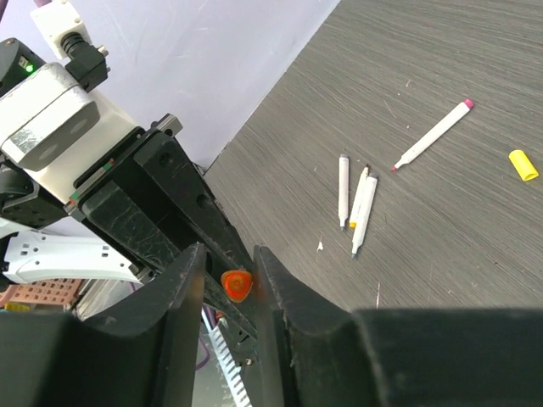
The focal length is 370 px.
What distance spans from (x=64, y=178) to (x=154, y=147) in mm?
49

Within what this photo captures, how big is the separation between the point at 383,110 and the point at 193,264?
1.506ft

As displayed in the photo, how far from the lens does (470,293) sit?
37.3 centimetres

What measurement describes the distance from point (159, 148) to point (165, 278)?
0.102 meters

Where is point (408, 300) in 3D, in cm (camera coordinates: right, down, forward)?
(14.5, 10.4, 40.7)

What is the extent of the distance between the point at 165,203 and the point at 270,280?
123 mm

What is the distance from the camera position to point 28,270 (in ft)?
1.408

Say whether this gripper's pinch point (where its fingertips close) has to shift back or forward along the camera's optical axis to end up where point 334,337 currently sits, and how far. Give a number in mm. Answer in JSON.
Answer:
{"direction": "back", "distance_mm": 105}

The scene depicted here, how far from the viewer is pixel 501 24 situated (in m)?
0.452

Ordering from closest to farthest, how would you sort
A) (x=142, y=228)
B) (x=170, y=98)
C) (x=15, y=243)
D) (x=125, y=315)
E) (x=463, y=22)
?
(x=125, y=315) < (x=142, y=228) < (x=15, y=243) < (x=463, y=22) < (x=170, y=98)

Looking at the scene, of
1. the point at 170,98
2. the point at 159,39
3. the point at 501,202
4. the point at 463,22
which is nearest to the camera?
the point at 501,202

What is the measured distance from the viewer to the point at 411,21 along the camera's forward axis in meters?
0.537

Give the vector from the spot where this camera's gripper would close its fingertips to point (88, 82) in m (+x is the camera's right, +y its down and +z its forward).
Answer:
(-0.063, -0.074, 0.009)

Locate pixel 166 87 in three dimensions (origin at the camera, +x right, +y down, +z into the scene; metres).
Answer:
(-0.194, -0.214, 0.662)

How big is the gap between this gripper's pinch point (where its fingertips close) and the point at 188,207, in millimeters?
61

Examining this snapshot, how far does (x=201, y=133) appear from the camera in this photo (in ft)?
2.467

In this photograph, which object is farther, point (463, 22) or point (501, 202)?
point (463, 22)

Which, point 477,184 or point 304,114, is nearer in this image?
point 477,184

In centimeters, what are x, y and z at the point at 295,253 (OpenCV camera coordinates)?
(3.3, 7.1, 52.5)

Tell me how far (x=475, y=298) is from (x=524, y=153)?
0.152 m

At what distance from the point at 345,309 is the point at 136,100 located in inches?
19.77

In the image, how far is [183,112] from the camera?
2.309 feet

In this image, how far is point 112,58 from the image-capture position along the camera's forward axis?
1.931ft

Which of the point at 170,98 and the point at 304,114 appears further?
the point at 170,98

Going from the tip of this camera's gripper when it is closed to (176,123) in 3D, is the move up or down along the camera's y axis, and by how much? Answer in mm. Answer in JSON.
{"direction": "up", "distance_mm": 65}

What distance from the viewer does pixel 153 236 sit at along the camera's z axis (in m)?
0.193

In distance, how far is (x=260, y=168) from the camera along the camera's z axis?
63.9cm
